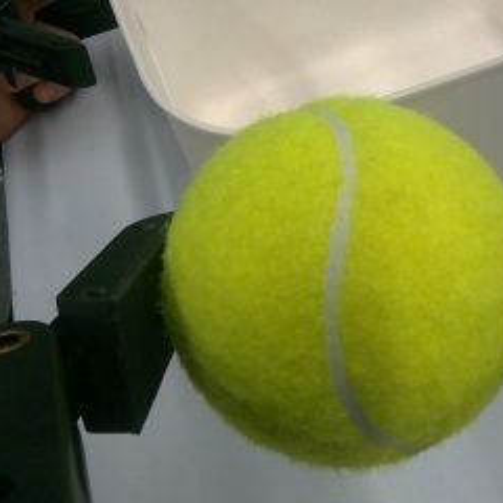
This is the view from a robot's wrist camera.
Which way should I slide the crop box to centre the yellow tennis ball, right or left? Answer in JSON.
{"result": "right"}
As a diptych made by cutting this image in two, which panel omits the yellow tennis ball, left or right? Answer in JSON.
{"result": "left"}
